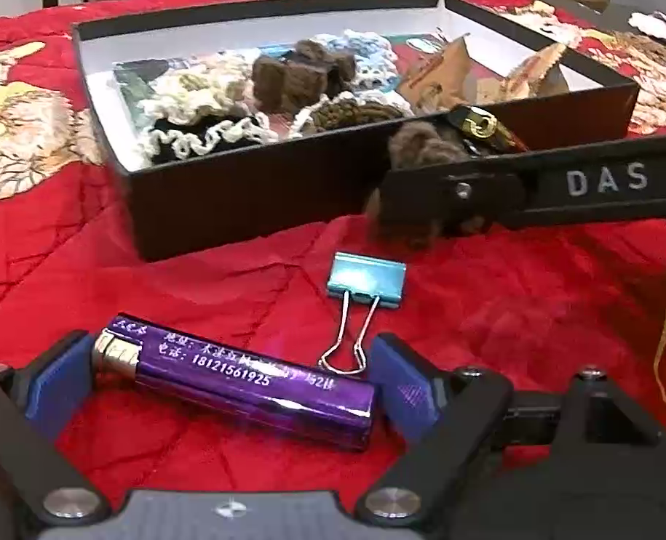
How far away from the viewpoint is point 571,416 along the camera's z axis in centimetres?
8.6

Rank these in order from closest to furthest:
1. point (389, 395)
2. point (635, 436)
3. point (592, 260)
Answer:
point (635, 436)
point (389, 395)
point (592, 260)

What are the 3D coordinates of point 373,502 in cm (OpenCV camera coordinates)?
(0.6, 3.0, 6.6)

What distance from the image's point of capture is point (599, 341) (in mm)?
187

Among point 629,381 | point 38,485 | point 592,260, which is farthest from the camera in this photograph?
point 592,260

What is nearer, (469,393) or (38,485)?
(38,485)

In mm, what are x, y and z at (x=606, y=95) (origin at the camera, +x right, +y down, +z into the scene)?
(167, -97, 283)

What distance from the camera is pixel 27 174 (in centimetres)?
23.6

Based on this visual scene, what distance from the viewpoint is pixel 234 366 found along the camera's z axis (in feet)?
0.46

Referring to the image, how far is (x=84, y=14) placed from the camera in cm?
45.2

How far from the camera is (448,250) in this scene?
22.0 centimetres

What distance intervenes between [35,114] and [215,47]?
137 millimetres

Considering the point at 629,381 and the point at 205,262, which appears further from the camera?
the point at 205,262

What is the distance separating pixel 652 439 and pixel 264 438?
10.3 cm

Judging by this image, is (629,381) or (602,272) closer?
(629,381)

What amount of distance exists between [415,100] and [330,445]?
20.1 centimetres

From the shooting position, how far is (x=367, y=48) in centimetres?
34.8

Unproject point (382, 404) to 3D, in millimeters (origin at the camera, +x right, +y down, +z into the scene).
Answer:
(14, 36, 143)

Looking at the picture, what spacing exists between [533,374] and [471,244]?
70 millimetres

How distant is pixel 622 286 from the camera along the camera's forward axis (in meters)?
0.21

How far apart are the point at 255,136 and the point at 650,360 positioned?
0.18m

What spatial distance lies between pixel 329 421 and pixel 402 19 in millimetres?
386

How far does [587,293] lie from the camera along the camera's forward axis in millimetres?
207
